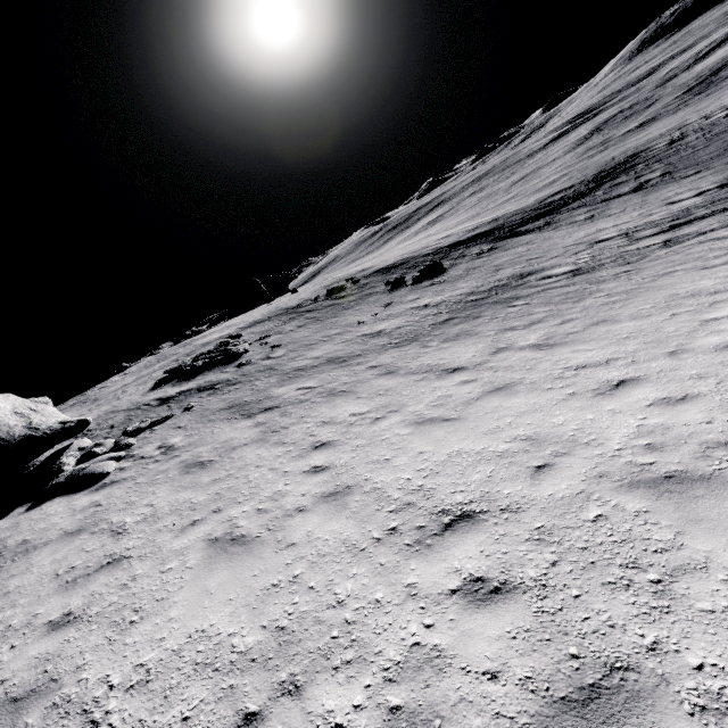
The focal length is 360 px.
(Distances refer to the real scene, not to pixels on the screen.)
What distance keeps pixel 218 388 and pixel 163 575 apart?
36.9 ft

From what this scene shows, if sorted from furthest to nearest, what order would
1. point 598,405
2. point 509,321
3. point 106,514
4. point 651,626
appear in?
1. point 509,321
2. point 106,514
3. point 598,405
4. point 651,626

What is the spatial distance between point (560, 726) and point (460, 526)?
2125 mm

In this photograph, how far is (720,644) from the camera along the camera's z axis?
8.23 feet

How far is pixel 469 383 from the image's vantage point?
346 inches

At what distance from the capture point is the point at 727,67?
40031 mm

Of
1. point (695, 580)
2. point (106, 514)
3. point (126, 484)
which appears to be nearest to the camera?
point (695, 580)

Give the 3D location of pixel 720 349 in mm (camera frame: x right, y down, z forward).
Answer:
(6196, -247, 6324)

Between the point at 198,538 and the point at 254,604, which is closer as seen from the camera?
the point at 254,604

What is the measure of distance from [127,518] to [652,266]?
17365mm

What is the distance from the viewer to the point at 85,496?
30.7 feet

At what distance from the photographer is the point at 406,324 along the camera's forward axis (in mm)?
16828

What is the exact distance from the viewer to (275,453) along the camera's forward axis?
27.7ft

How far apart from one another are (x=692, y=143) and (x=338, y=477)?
112 ft

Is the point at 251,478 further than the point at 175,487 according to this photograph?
No

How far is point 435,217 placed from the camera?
77.4m

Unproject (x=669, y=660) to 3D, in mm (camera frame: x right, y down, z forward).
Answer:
(2119, 2056, 2525)

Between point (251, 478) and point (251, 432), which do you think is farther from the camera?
point (251, 432)

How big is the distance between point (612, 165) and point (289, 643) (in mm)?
40419

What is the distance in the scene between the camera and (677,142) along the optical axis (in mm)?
26969

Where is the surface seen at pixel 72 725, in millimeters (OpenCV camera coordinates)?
(-2928, 3624, 3652)

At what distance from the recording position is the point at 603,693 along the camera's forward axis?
2.48 m

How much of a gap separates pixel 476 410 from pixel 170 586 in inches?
233
